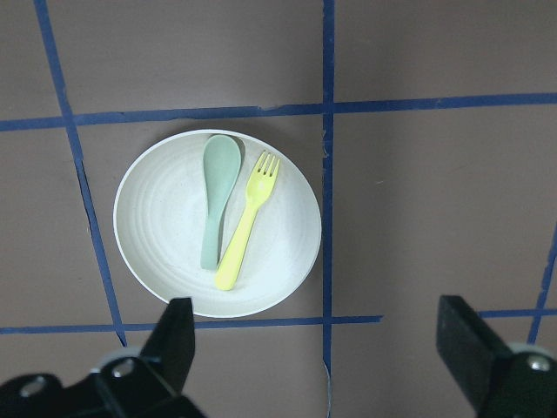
Point (470, 64) appears at a camera distance of 0.356 metres.
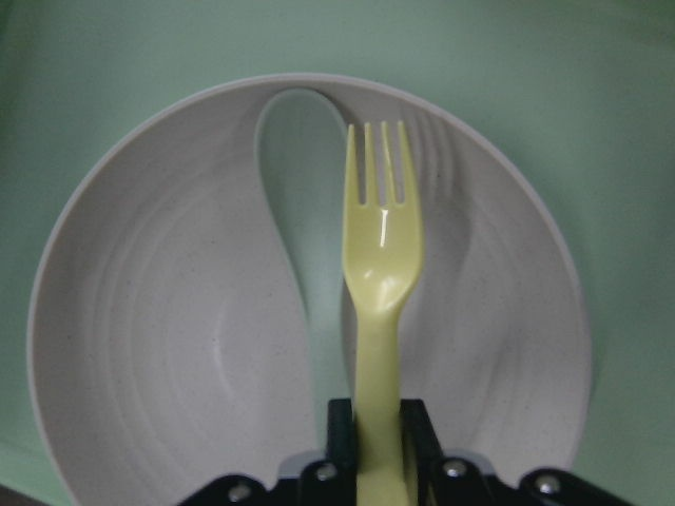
Point (580, 469) appears at a camera distance of 0.191 metres.
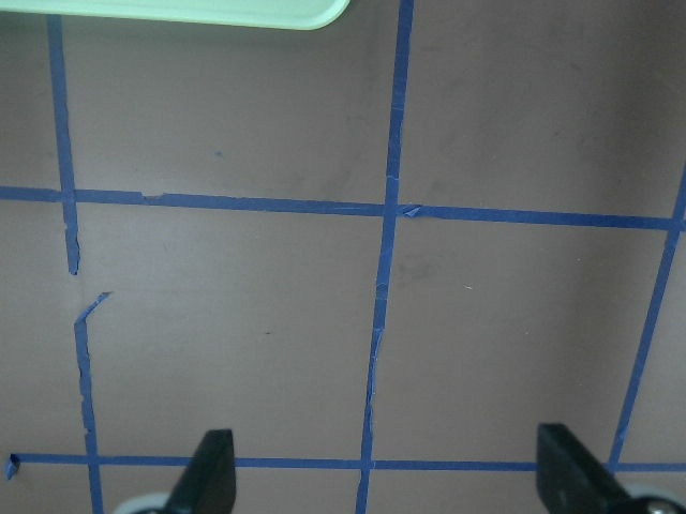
Point (456, 62) appears at a camera distance of 0.361 metres.
